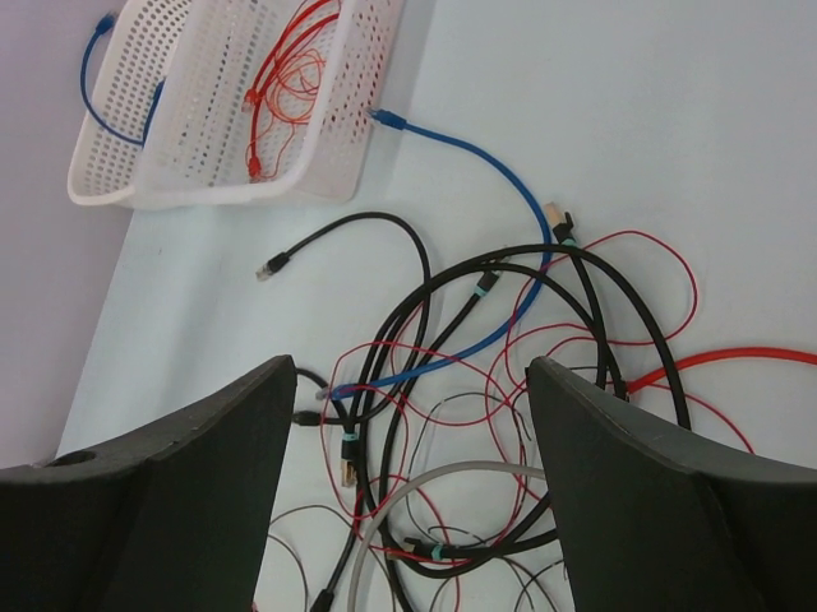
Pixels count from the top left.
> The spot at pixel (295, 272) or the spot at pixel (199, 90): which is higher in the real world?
The spot at pixel (199, 90) is higher.
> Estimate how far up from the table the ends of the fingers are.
I'd estimate 22.7 centimetres.
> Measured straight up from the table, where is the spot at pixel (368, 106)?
It's 2.5 centimetres up.
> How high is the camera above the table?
The camera is at 35.3 centimetres.
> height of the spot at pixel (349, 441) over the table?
It's 1.8 centimetres up.
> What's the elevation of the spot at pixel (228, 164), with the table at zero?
It's 2.0 centimetres up.
